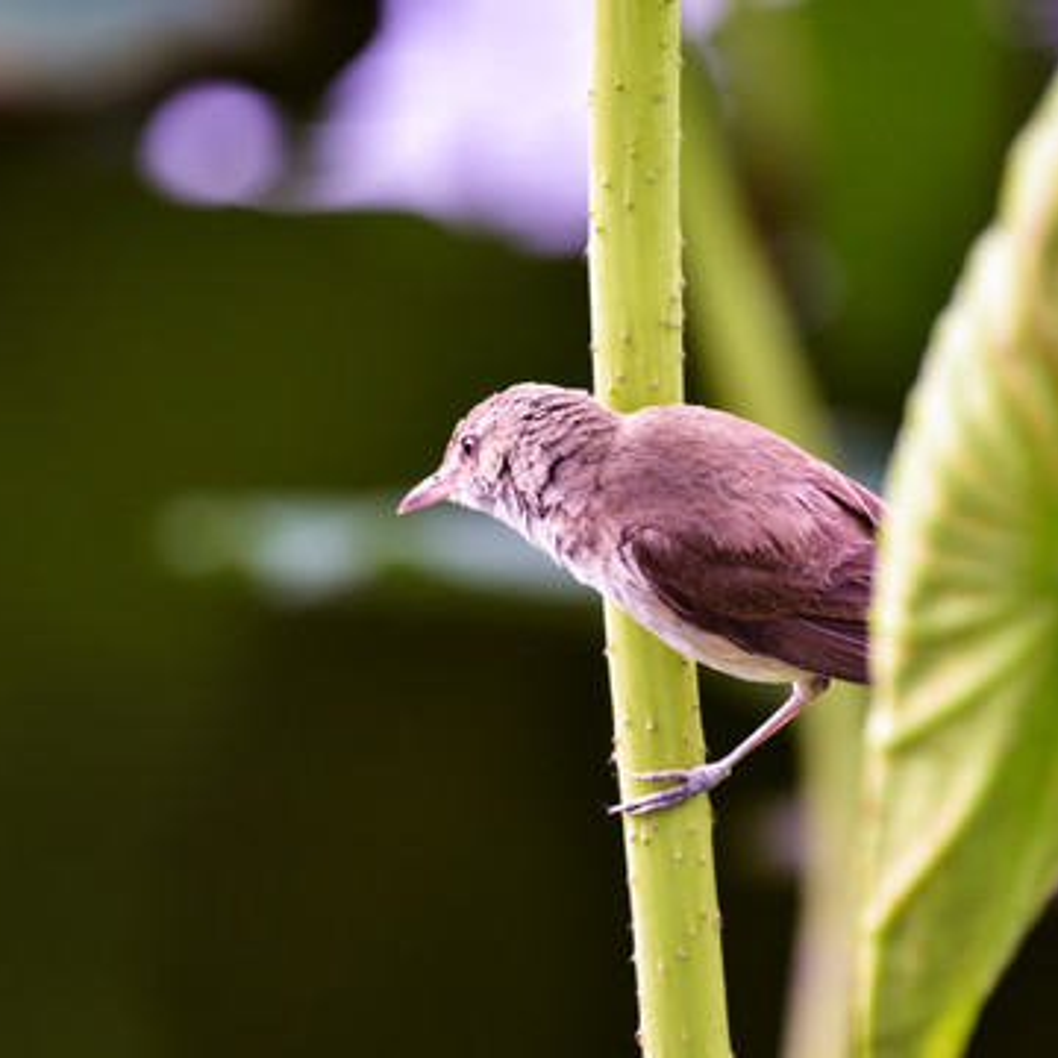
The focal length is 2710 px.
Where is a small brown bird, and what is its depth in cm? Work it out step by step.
Location: (680, 539)
Opposite edges: (468, 415), (868, 645)
Size in the image = sqrt((868 - 468)^2 + (645 - 415)^2) = 461 px
Real size ≈ 8.3 cm
Distance from the camera = focal length * real size / size in the image = 2710 * 8.3 / 461 = 48.8 cm
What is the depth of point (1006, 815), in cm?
37.4
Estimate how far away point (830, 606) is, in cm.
52.8
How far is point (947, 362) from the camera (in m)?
0.35
